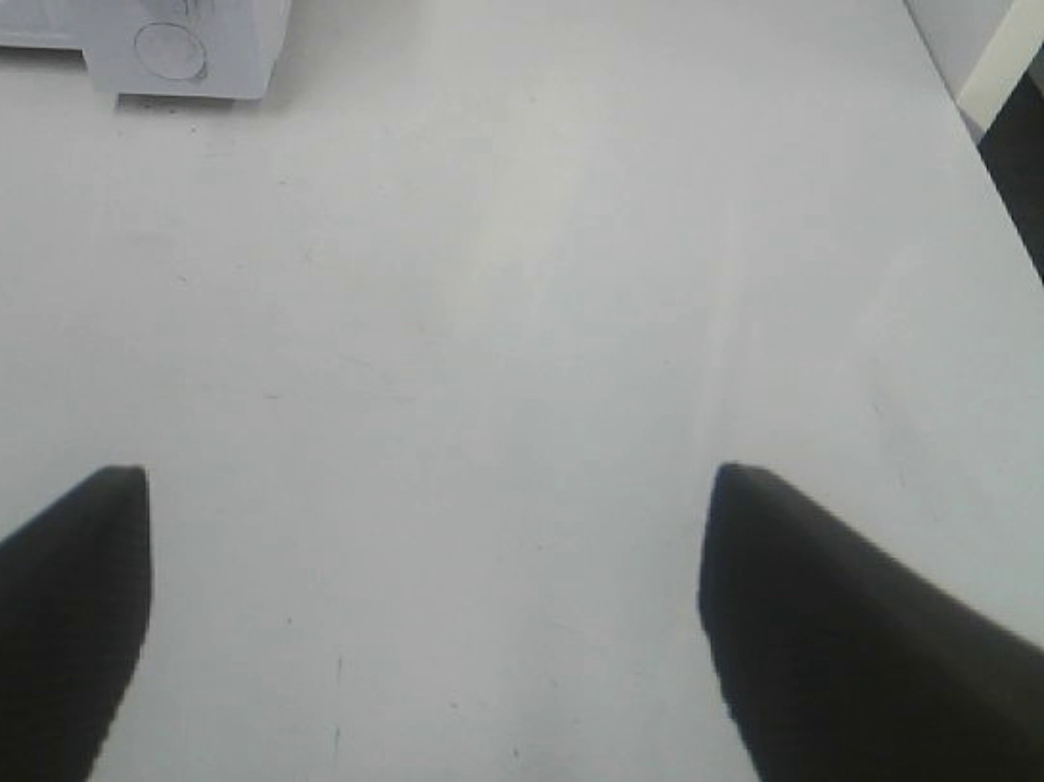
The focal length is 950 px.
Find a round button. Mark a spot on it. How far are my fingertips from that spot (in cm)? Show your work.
Where the fingertips would meet: at (432, 533), depth ≈ 12.0 cm
Round button: at (169, 48), depth ≈ 49.1 cm
Forward = object depth - fingertip depth = 49.1 - 12.0 = 37.1 cm
Right of the fingertips ≈ -13.4 cm
Down from the fingertips ≈ -15.2 cm
Total distance = sqrt(forward^2 + right^2 + down^2) = sqrt(37.1^2 + (-13.4)^2 + (-15.2)^2) = 42.3 cm
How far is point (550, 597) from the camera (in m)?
0.361
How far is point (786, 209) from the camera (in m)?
0.497
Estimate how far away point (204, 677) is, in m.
0.340
